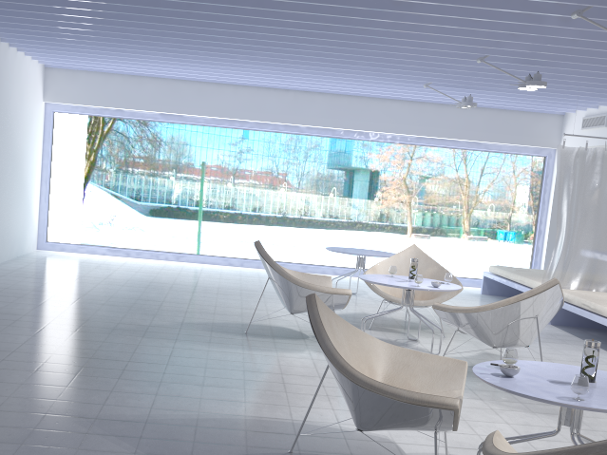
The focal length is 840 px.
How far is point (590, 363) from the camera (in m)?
3.405
